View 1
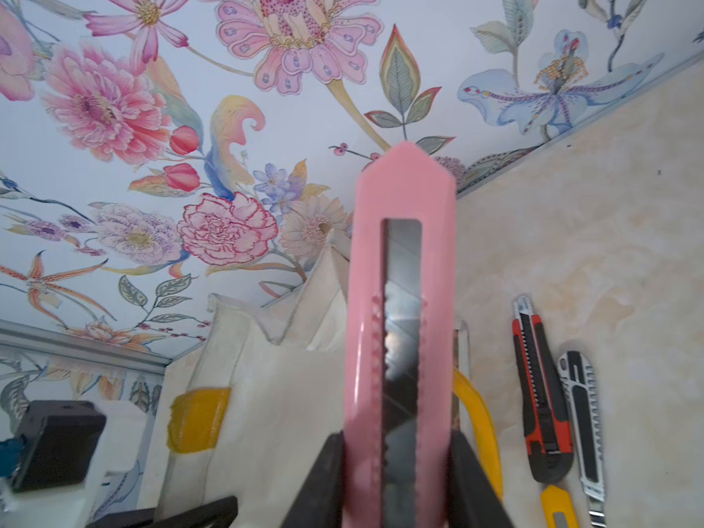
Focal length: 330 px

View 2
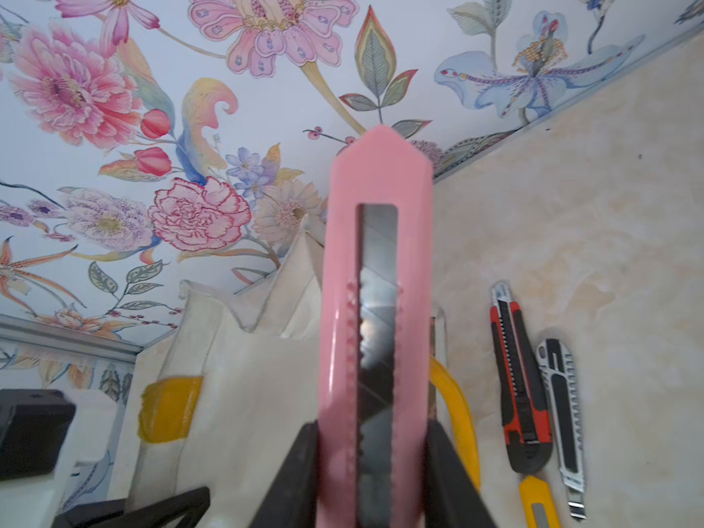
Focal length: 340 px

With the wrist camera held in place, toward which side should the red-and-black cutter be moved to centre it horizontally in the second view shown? left
